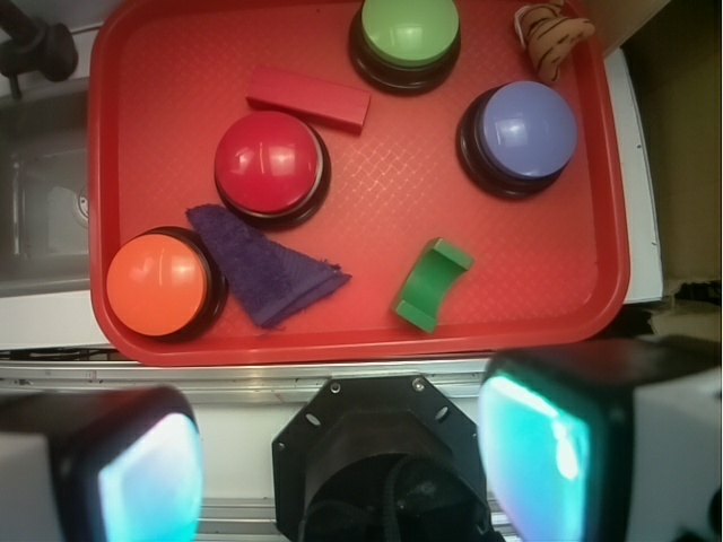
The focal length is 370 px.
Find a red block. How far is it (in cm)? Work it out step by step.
Position in the image: (307, 96)
Edges: (248, 82), (366, 113)
Size in the image = sqrt((366 - 248)^2 + (113 - 82)^2) = 122 px
True size ≈ 9.1 cm
Depth = focal length * true size / size in the image = 370 * 9.1 / 122 = 27.6 cm
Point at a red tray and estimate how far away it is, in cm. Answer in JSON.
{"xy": [588, 226], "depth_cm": 29.0}
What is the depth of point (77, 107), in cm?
28.5
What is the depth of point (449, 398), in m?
0.268
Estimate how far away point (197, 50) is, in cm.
28.6
